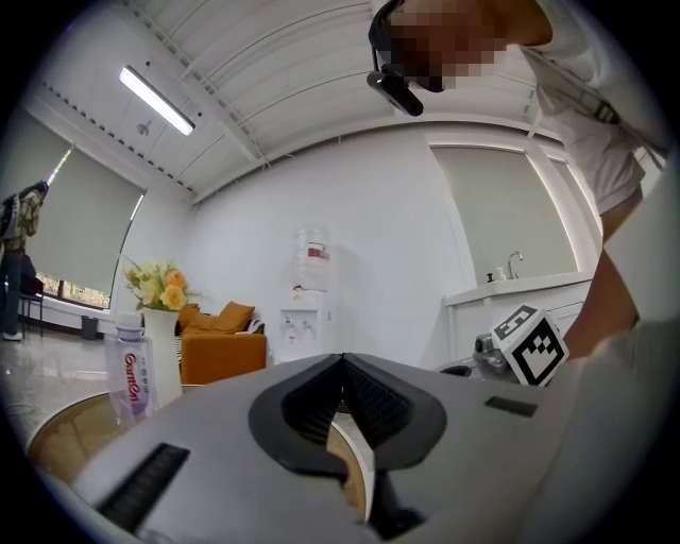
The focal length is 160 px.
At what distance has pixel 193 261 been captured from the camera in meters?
2.042

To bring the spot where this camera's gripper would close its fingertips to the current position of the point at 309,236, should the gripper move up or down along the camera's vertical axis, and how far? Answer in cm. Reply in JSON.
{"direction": "up", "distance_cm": 29.2}

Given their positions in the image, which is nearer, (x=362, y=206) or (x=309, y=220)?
(x=362, y=206)

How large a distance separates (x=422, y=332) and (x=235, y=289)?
70.57 inches

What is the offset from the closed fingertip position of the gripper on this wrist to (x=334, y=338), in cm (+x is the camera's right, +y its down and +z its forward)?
(-5.2, 38.7, 89.6)

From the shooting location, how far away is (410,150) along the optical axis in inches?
54.05

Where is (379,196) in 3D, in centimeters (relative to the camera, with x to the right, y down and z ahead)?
(34.2, -66.4, 131.1)

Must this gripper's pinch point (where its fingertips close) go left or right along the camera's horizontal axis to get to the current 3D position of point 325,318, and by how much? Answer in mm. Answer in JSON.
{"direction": "left", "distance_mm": 97}

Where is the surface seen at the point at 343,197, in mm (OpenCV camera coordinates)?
(27, -701, 1426)

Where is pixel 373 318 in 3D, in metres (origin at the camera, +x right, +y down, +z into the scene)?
(0.222, 0.320, 1.059)

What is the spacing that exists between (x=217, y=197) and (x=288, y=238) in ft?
7.385

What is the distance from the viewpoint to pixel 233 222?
1.913m

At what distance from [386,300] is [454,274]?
1.666 feet

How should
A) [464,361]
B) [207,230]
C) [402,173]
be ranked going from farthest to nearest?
[207,230] > [402,173] > [464,361]

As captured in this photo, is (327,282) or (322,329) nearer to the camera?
(322,329)

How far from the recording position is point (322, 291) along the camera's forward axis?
964mm

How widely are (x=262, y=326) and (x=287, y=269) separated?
0.562m

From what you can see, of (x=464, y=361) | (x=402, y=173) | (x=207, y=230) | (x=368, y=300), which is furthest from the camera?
(x=207, y=230)

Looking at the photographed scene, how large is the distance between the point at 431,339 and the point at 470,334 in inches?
11.52

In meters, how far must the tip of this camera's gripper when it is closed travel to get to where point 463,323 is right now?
0.935

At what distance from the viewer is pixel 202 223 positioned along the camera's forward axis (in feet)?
7.518

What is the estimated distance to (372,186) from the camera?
136.5cm

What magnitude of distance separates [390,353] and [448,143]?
7.626 feet

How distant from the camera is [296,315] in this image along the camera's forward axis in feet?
2.926

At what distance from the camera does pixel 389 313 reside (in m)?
1.034

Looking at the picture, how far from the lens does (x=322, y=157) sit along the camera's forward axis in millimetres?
1710
